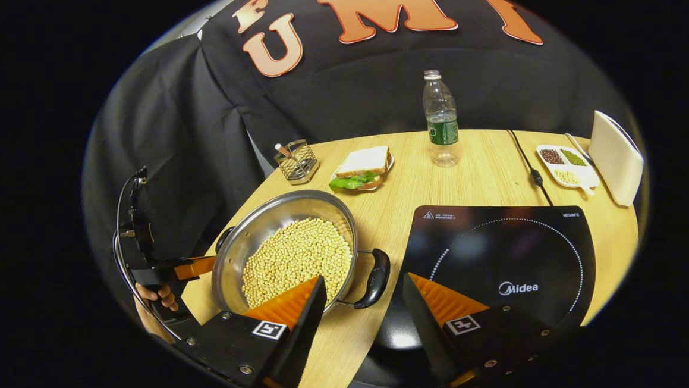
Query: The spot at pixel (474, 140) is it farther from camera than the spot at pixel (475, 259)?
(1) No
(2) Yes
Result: (2) Yes
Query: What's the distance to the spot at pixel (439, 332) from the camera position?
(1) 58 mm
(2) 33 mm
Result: (1) 58 mm
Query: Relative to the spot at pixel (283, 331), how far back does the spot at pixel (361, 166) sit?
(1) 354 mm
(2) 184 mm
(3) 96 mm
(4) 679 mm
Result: (1) 354 mm
